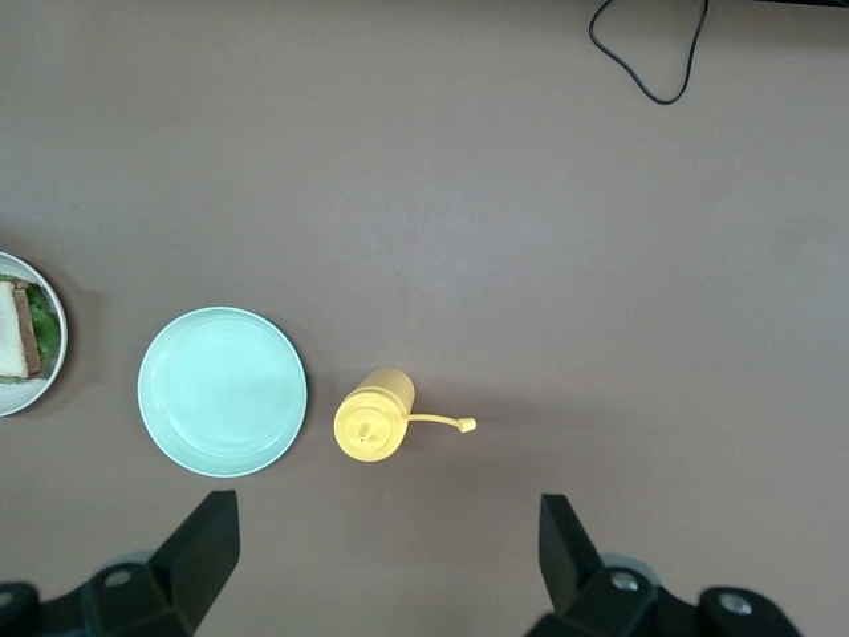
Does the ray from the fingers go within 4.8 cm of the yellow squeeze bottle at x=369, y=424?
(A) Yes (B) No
B

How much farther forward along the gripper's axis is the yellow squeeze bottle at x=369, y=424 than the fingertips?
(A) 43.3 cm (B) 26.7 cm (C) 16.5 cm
B

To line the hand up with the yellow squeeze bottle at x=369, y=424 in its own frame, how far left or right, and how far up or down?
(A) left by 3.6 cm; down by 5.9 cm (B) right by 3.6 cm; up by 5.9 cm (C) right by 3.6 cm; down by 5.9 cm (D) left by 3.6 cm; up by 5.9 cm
A

